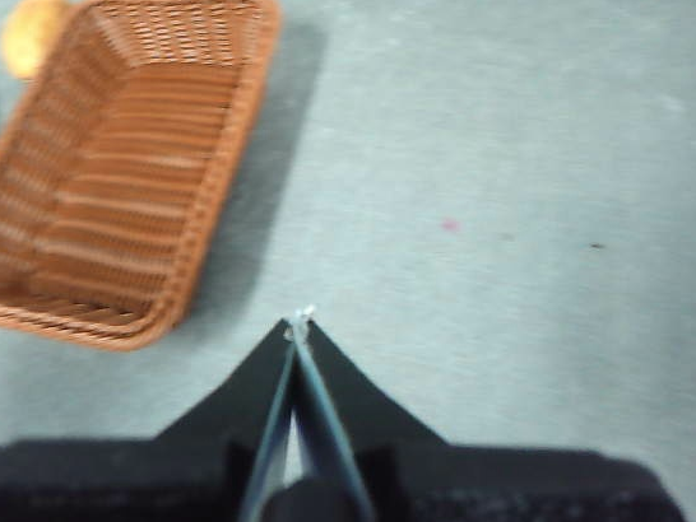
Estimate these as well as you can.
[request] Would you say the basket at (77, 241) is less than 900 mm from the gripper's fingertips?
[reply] Yes.
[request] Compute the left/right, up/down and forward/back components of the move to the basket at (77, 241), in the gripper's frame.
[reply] 177 mm to the left; 107 mm down; 301 mm forward.
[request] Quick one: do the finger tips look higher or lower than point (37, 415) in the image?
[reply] Higher.
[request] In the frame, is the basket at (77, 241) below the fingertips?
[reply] No.
